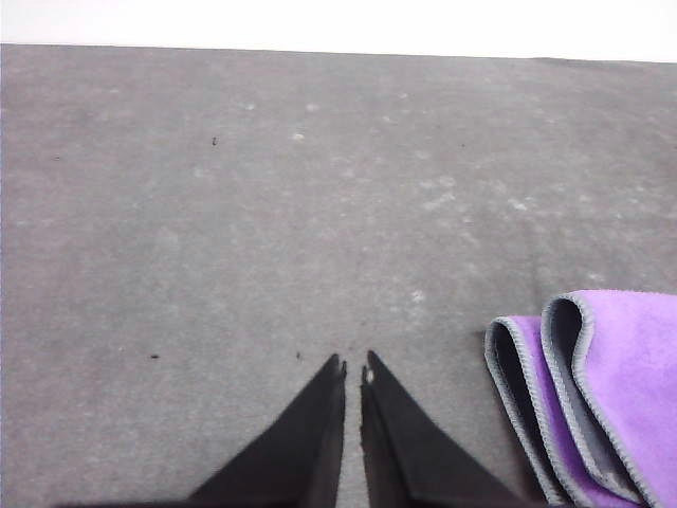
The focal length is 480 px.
Say the depth of point 97,21. A rough figure will do. Tell me briefly. -> That's 63 centimetres.
Say the depth of point 373,178. A rough figure will do. Tell me briefly. -> That's 41 centimetres.
Say the depth of point 171,181. A rough figure will do. Tell me briefly. -> That's 39 centimetres.
Say the depth of point 187,29. A rough figure will do. Tell me briefly. -> That's 65 centimetres.
Say the depth of point 218,74. A rough figure will do. Tell me briefly. -> That's 59 centimetres.
Say the depth of point 486,259. A rough figure will do. Tell me briefly. -> That's 34 centimetres.
